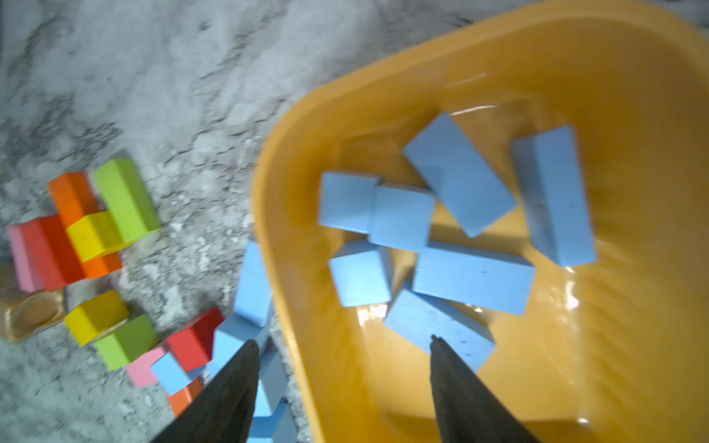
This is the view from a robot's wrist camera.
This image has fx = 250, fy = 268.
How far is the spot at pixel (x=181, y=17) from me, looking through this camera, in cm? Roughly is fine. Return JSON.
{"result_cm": 18}
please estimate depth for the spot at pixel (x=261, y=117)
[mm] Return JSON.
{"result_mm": 176}
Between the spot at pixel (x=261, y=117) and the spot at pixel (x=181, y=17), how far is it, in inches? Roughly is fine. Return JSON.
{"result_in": 4}
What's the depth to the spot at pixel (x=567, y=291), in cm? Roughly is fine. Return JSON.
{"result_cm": 14}
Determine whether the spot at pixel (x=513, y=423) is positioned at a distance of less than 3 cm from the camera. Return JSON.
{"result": false}
